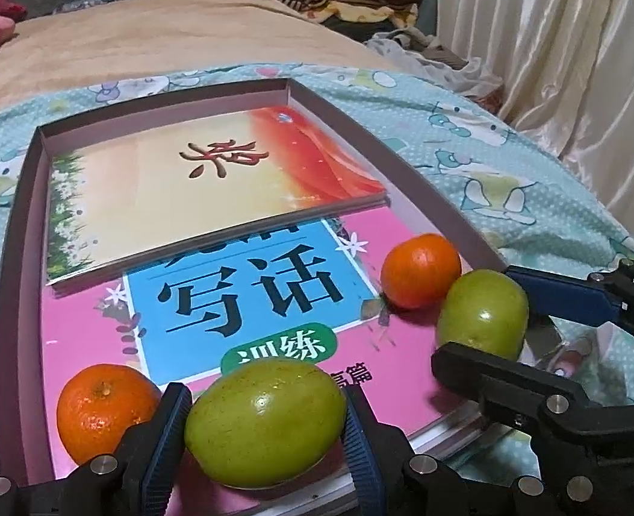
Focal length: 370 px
- depth from camera for the oval green fruit seen at <265, 423>
- Its depth is about 9.0 cm.
- Out of the brush-stroke character seen at <220, 155> and the shallow grey-walled rectangular tray seen at <20, 223>, which is closer in?
- Going with the shallow grey-walled rectangular tray.
- Quick one: depth of the small round orange tangerine seen at <421, 271>?
- Depth: 16.0 cm.
- How far are the oval green fruit seen at <265, 423> and the small round orange tangerine seen at <421, 271> from each other?
- roughly 10.0 cm
- distance from the brush-stroke character seen at <220, 155> to the blue title panel seen at <251, 301>?
- Close to 11.6 cm.
- How much extra distance from the camera does the spot at pixel <377, 168> have compared with the spot at pixel <9, 254>?
- Something like 10.9 cm.
- How far is the spot at pixel <165, 334> from me, looking through this camera?
- I'd say 14.9 cm.
- The blue title panel seen at <251, 301> nearer to the lens than the spot at pixel <474, 272>?
- no
